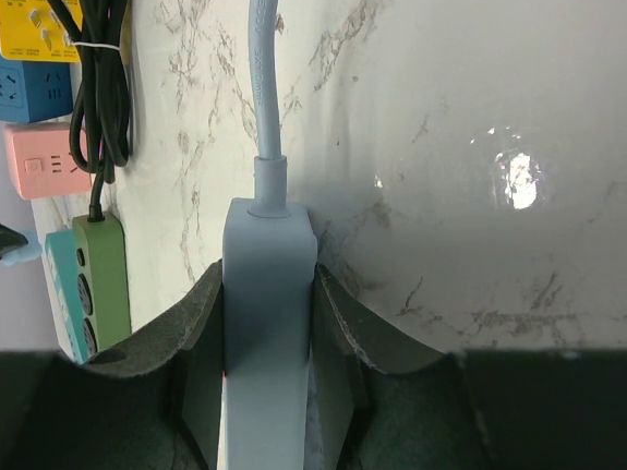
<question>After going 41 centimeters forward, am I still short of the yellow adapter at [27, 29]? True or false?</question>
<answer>false</answer>
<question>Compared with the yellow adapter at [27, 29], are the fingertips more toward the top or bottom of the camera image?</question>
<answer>bottom</answer>
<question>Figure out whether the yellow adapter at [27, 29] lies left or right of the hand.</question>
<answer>left</answer>
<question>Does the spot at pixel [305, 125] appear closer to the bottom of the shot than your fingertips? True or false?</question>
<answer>false</answer>
